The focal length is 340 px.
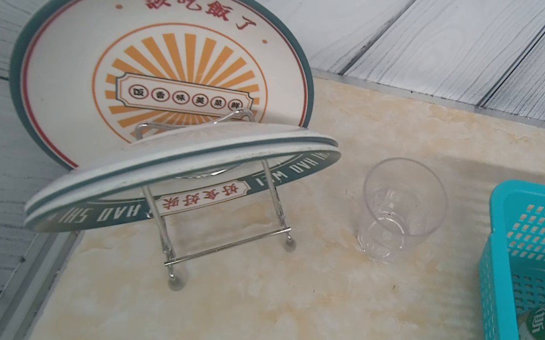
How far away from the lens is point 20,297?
386 mm

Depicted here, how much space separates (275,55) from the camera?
27.9cm

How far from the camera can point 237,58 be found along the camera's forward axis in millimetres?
285

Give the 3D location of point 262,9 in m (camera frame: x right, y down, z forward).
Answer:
(-0.003, -0.100, 0.248)

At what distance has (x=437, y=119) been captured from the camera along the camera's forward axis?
1.485 ft

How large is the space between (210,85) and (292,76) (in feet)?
0.214

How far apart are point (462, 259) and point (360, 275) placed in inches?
4.87

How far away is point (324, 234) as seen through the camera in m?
0.370

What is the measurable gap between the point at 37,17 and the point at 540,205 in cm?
40.0

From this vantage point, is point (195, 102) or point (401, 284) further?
point (401, 284)

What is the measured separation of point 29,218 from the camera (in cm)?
21.4

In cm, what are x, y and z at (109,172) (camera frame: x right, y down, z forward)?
(-7.4, 0.3, 19.0)

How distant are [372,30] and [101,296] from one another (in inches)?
16.54

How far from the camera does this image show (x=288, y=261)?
14.03 inches

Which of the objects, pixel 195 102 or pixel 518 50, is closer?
pixel 195 102

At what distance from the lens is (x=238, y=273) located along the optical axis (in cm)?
35.4

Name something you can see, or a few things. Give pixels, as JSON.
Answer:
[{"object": "clear cup", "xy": [400, 210]}]

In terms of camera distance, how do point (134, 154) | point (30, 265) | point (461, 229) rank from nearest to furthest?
1. point (134, 154)
2. point (461, 229)
3. point (30, 265)
